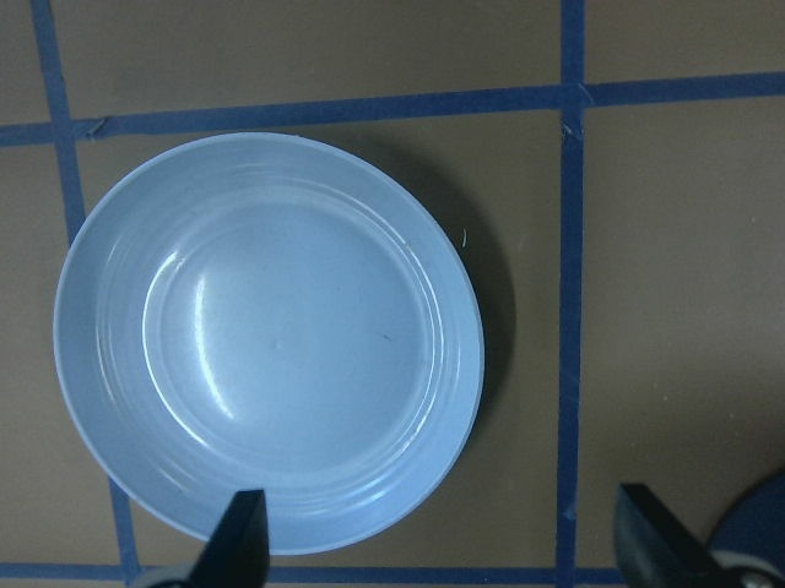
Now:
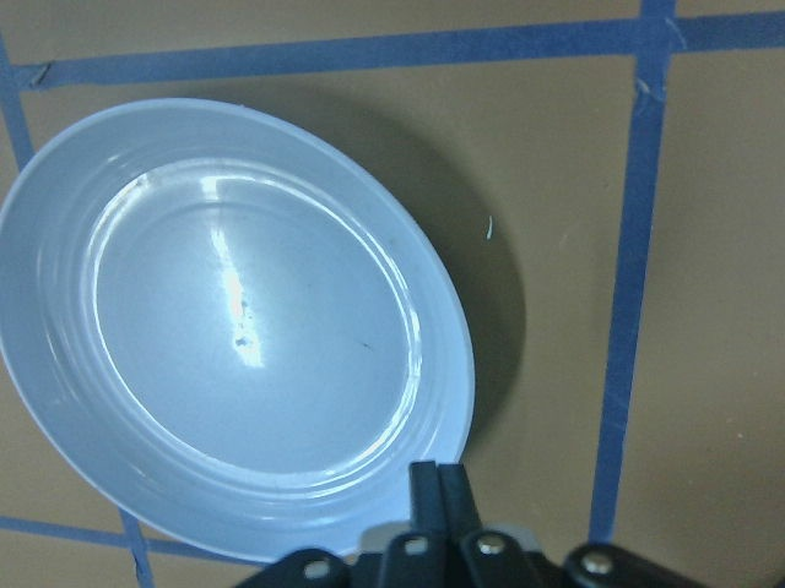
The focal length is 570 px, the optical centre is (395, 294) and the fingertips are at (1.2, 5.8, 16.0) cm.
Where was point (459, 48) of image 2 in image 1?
[437, 105]
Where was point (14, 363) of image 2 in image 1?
[69, 389]
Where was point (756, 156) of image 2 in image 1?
[648, 177]
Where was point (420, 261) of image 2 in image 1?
[432, 257]
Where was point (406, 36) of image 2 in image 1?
[399, 97]
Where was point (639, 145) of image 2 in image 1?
[568, 171]
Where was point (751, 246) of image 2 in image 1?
[653, 244]
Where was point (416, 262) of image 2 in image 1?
[428, 259]
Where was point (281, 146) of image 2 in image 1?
[320, 167]
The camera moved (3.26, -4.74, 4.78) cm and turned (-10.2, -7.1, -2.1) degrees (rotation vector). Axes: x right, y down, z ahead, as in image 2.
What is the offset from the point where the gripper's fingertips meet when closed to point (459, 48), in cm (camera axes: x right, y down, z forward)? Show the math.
In image 1: (437, 105)
Lens distortion: small
Corrected for the turn = (437, 105) rotated by (10.2, 7.1, 2.1) degrees = (525, -18)
Shift in x = 525 − 459 = 66 px
Pixels from centre = 525 − 395 = 130 px
Depth = (focal length × move right − pixels from centre × move ahead) ÷ shift = (570 × 3.26 − 130 × 4.78) ÷ 66 = (1858.2 − 621.4) ÷ 66 = 1236.8 ÷ 66 = 18.7 cm
Right of the camera = (x − centre x) × depth ÷ focal length = (459 − 395) × 18.7 ÷ 570 = 2.1 cm
Down from the camera = (y − centre y) × depth ÷ focal length = (48 − 294) × 18.7 ÷ 570 = -8.1 cm
From the fingertips = (right, down, depth) − fingertips = (2.1, -8.1, 18.7) − (1.2, 5.8, 16.0) = (0.9, -13.9, 2.7) cm
Between the fingers? no
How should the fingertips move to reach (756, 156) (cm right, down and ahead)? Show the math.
In image 1: (648, 177)
Lens distortion: small
Corrected for the turn = (648, 177) rotated by (10.2, 7.1, 2.1) degrees = (762, 66)
Shift in y = 66 − 156 = -90 px
Pixels from centre = 66 − 294 = -228 px
Depth = (focal length × move down − pixels from centre × move ahead) ÷ shift = (570 × (-4.74) − (-228) × 4.78) ÷ (-90) = (-2701.8 − (-1089.84)) ÷ (-90) = -1611.96 ÷ (-90) = 17.9 cm
Right of the camera = (x − centre x) × depth ÷ focal length = (756 − 395) × 17.9 ÷ 570 = 11.3 cm
Down from the camera = (y − centre y) × depth ÷ focal length = (156 − 294) × 17.9 ÷ 570 = -4.3 cm
From the fingertips = (right, down, depth) − fingertips = (11.3, -4.3, 17.9) − (1.2, 5.8, 16.0) = (10.1, -10.1, 1.9) cm
Between the fingers? no
